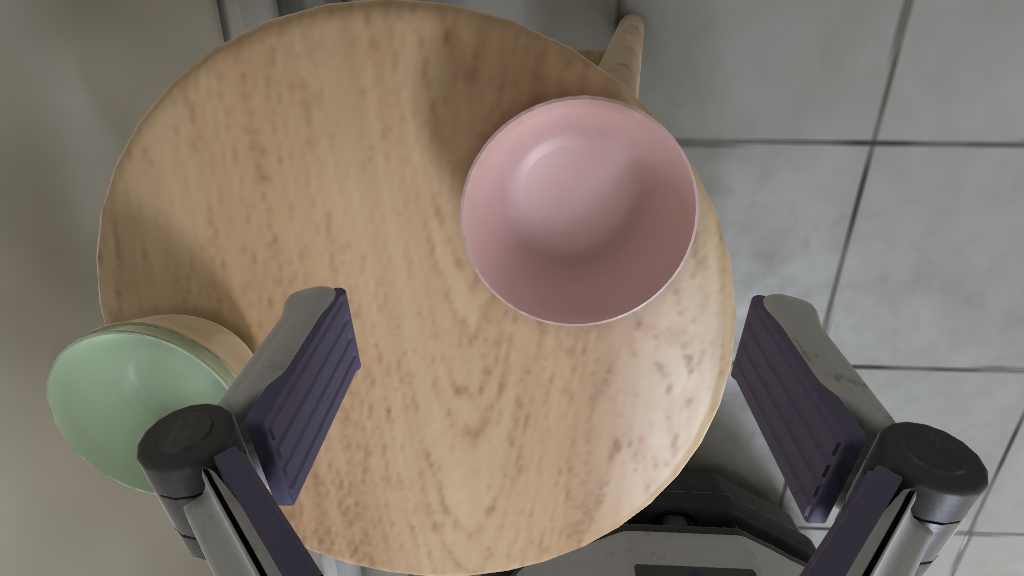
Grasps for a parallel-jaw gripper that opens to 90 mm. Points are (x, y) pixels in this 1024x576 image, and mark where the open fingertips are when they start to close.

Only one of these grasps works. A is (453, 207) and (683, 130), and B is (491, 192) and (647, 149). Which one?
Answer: A

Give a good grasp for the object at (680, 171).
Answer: [[453, 195], [689, 145]]

